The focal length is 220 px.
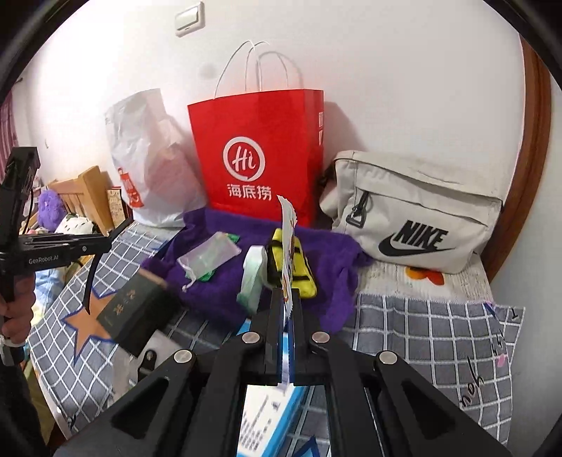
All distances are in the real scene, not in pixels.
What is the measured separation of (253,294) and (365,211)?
0.732 feet

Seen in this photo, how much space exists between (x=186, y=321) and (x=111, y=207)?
2.793 ft

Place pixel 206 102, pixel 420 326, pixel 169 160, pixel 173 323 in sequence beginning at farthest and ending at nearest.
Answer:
pixel 169 160
pixel 206 102
pixel 173 323
pixel 420 326

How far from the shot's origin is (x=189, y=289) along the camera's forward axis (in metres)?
0.316

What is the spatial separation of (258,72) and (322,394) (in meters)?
0.566

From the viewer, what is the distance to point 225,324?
269 mm

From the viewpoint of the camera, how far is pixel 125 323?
21.4 centimetres

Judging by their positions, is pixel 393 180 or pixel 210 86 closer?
pixel 393 180

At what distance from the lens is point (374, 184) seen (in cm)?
31.7

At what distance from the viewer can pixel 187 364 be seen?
0.060m

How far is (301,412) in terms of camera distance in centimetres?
18.8

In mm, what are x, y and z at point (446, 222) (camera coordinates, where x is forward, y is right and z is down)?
(284, 264, -28)

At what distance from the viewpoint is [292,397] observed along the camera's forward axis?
0.162 meters

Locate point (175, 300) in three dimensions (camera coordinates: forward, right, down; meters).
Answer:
(0.291, -0.169, 0.094)

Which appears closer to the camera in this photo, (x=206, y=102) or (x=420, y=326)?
(x=420, y=326)

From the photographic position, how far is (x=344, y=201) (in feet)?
1.205

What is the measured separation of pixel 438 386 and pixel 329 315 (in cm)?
19.1

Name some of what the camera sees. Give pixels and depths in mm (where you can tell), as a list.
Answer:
- clear pouch [211,251]
- yellow-and-black pouch [302,272]: 317 mm
- thin fruit-print sachet [289,243]
- dark green box [137,309]: 234 mm
- grey Nike bag [415,218]: 300 mm
